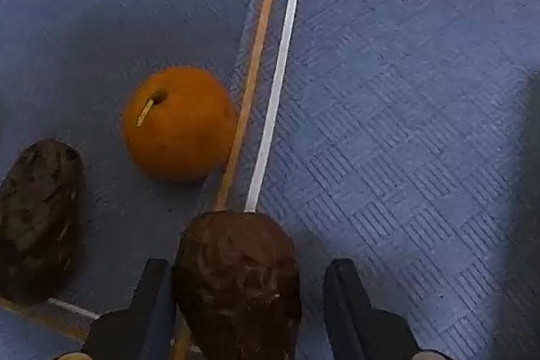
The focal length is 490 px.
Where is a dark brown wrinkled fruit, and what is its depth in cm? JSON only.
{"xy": [236, 277], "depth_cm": 11.0}
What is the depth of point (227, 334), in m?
0.11
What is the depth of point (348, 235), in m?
0.14
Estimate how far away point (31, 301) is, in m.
0.14
